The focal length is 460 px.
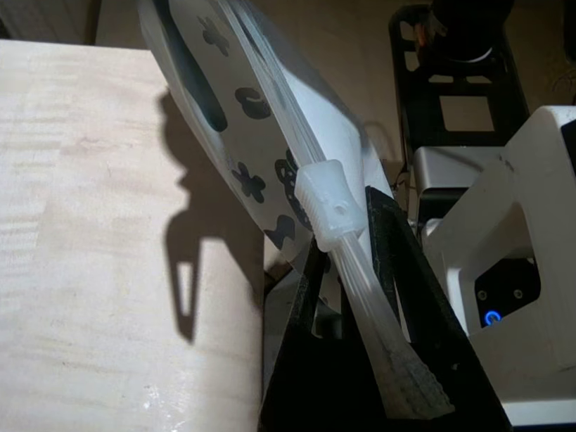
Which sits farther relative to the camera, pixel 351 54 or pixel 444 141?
pixel 351 54

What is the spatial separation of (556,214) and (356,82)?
3.744ft

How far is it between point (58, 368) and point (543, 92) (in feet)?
5.030

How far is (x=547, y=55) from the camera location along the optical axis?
4.734 ft

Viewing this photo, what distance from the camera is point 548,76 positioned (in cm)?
140.6

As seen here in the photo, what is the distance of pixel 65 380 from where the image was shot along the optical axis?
0.799 feet

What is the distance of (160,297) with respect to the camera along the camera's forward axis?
266mm

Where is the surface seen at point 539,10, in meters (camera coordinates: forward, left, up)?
(1.525, -0.876, 0.715)

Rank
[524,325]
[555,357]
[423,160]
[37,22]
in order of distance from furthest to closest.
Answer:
[37,22] > [423,160] > [524,325] > [555,357]

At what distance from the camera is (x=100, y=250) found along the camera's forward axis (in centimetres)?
27.4

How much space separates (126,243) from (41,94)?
126 millimetres

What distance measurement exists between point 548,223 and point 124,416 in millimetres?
244

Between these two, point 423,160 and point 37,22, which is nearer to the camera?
point 423,160

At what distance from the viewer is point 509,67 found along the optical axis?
54.3 centimetres

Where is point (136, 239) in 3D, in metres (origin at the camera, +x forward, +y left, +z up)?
(0.279, 0.089, -0.014)

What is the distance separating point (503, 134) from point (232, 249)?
0.374 meters

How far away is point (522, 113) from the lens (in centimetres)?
51.5

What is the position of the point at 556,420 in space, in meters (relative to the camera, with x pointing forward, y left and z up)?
(0.373, -0.229, -0.175)

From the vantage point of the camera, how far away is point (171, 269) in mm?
273

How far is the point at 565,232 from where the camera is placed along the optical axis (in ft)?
0.730

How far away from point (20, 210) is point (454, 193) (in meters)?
0.380

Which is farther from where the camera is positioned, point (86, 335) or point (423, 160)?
point (423, 160)

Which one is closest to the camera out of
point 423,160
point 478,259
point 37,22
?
point 478,259
